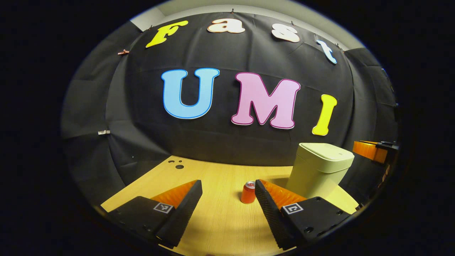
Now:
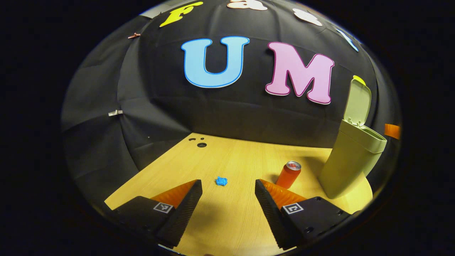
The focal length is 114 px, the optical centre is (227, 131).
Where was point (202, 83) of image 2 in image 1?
[178, 114]
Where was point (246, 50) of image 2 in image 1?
[216, 82]
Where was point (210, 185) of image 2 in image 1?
hidden
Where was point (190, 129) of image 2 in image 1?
[169, 152]
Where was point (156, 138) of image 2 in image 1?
[139, 158]
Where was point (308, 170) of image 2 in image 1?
hidden
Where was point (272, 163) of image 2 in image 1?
[240, 182]
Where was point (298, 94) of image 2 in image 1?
[261, 123]
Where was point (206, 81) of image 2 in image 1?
[181, 113]
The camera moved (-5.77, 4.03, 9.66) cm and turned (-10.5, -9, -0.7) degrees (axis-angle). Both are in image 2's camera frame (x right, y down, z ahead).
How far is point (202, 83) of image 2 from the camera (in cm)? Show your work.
Same point in image 1: (178, 114)
Lens distortion: too large to triangulate
Depth by eye ≈ 49.5 cm
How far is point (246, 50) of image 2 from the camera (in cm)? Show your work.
Same point in image 1: (216, 82)
Lens distortion: too large to triangulate
Depth by eye ≈ 38.6 cm
